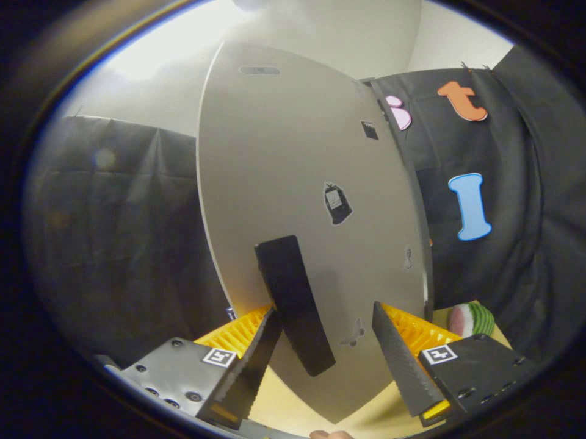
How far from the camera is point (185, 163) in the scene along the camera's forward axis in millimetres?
832

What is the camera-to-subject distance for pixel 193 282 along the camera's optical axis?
773 mm

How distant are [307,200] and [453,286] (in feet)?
2.83

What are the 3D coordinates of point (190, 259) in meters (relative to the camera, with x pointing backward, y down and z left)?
(-0.792, 0.192, 0.465)

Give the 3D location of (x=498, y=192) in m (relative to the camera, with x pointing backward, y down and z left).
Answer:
(-0.458, -0.140, -0.779)

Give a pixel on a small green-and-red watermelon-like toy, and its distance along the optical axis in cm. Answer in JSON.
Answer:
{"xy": [471, 319], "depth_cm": 32.4}

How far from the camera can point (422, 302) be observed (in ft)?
0.98

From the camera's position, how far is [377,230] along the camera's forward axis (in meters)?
0.24

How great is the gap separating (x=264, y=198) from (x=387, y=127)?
0.31 metres

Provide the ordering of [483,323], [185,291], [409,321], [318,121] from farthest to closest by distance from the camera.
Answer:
1. [185,291]
2. [483,323]
3. [318,121]
4. [409,321]

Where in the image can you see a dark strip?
(296, 305)

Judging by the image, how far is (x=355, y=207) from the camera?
0.22 m

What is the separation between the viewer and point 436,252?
648mm

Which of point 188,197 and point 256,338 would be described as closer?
point 256,338

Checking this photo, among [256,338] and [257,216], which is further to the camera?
[257,216]

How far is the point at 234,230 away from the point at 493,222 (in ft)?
2.89

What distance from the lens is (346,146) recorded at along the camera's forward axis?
228mm

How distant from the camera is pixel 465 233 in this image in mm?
564

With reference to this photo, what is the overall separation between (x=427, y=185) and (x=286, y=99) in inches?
27.51
